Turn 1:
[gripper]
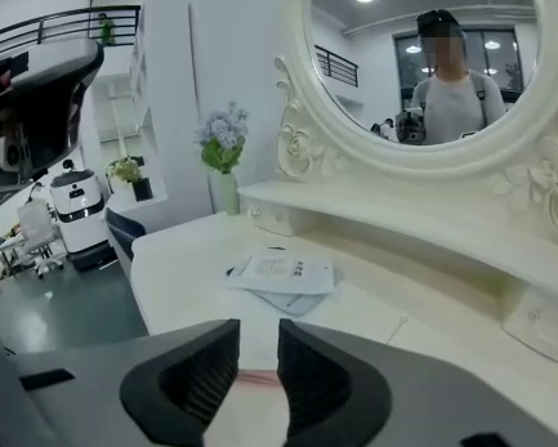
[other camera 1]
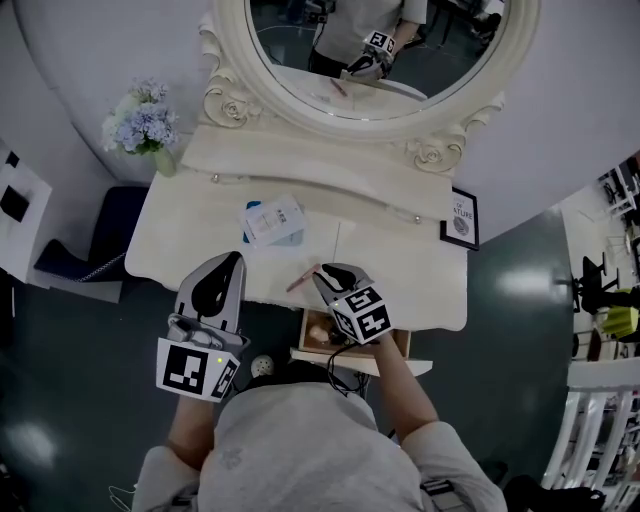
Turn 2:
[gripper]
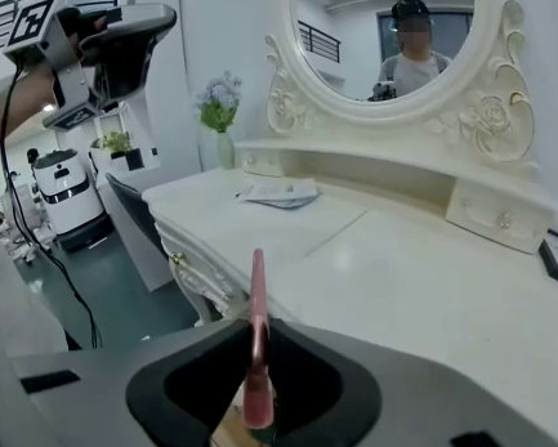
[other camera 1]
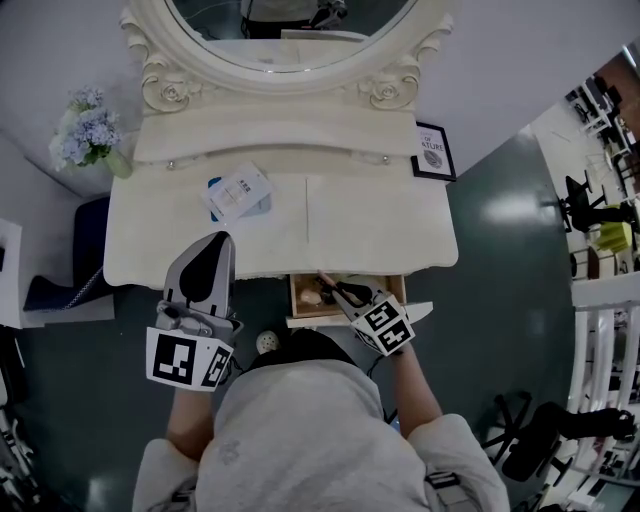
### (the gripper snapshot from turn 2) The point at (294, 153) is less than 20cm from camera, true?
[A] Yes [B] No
B

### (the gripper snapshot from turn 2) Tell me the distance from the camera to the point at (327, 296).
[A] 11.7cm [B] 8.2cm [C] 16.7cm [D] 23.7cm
C

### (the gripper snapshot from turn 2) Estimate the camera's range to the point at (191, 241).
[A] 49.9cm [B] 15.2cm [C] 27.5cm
C

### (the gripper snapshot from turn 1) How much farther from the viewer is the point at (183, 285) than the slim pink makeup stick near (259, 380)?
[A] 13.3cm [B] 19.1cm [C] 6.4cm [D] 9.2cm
A

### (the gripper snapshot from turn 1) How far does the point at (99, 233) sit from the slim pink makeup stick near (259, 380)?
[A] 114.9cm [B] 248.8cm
B

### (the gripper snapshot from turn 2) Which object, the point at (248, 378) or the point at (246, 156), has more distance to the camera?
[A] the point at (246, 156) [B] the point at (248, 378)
A

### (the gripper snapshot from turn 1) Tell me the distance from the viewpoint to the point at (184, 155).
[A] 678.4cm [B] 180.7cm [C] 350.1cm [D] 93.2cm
D

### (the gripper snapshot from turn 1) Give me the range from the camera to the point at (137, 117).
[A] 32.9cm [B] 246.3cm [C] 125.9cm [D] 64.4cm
C

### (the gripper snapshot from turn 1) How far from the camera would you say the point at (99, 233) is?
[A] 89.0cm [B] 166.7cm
B

